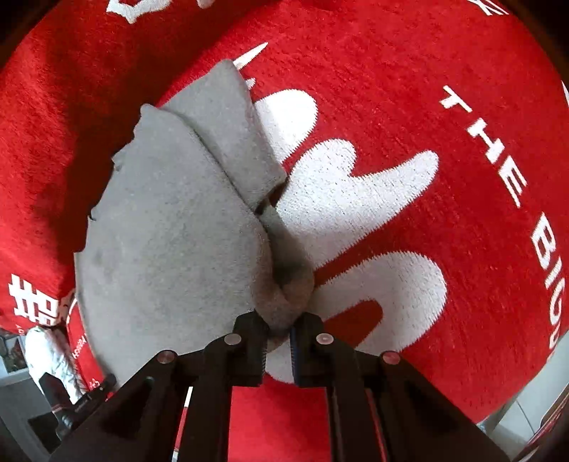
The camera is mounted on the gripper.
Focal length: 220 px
* **estimated depth of the spot at 136,294:** 18.1 centimeters
* **the spot at 296,417 distance from lens:** 10.9 centimeters
* **the spot at 425,167 depth (from camera):** 9.0 centimeters
* **depth to the spot at 126,171:** 20.9 centimeters
* **the spot at 237,148 depth:** 13.4 centimeters
* **range to the spot at 258,334:** 8.6 centimeters
* **d(the spot at 425,167, the spot at 296,417):** 16.7 centimeters
* **depth reading for the spot at 206,66:** 16.7 centimeters
